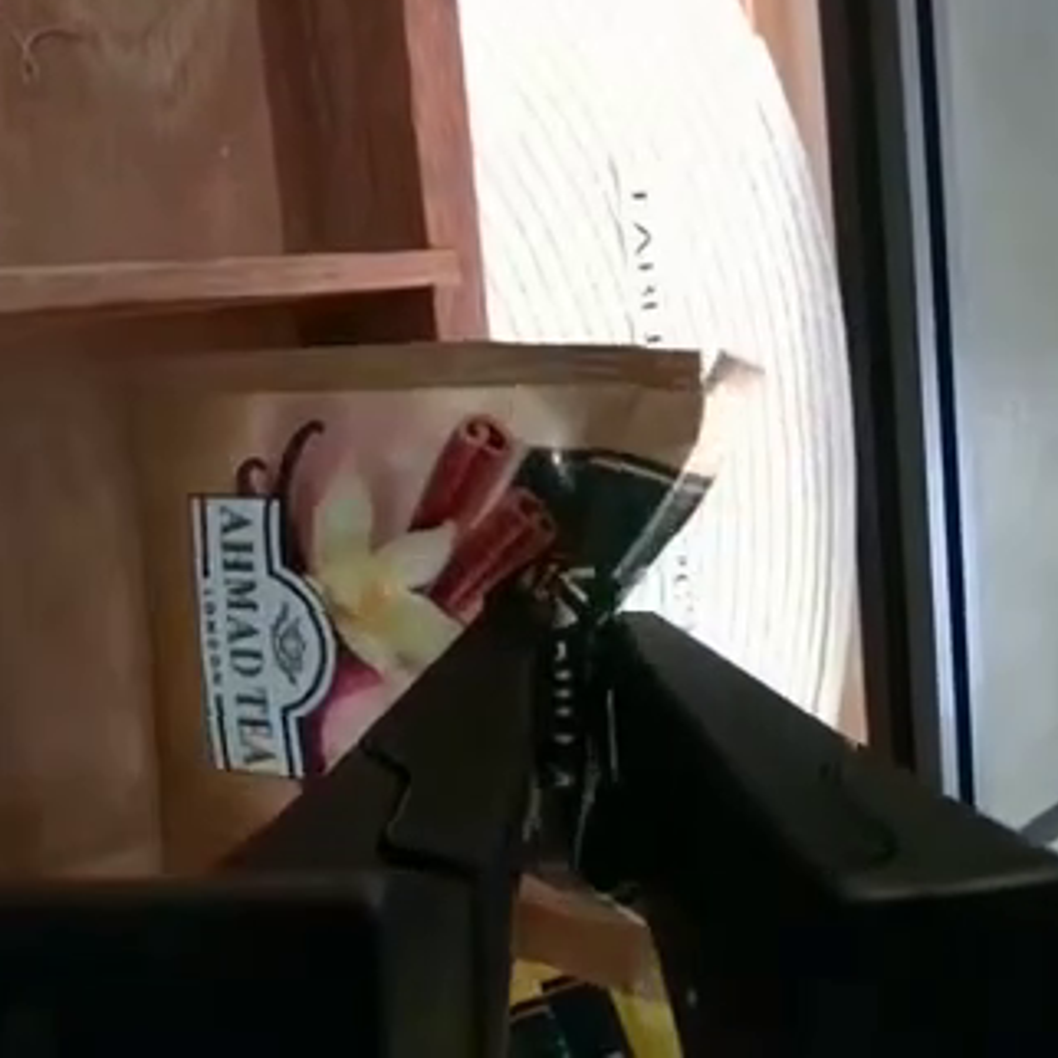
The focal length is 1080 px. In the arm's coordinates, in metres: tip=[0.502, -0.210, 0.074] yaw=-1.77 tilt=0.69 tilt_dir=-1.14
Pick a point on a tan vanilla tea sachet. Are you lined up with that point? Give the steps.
Tan vanilla tea sachet: at (395, 586)
Spot straight below the gripper: (290, 597)
Gap right in the picture ≈ -0.015 m (as if seen from straight overhead; perspective puts the point's pixel right of the landing spot)
Gap up in the picture ≈ 0.006 m
Picture right, in the arm's axes = (cos(yaw), sin(yaw)) = (cos(-1.77), sin(-1.77)) = (-0.198, -0.980)
Picture up, in the arm's axes = (-sin(yaw), cos(yaw)) = (0.980, -0.198)
Move = gap right × picture right + gap up × picture up = -0.015 × (-0.198, -0.980) + 0.006 × (0.980, -0.198) = (0.009, 0.014) m
Target = tip + move = (0.502, -0.210) + (0.009, 0.014) = (0.511, -0.196) m
Length of the move = √(0.009² + 0.014²) = 0.017 m
Lined up (within 0.02 m)? 0.017 < 0.02, so yes
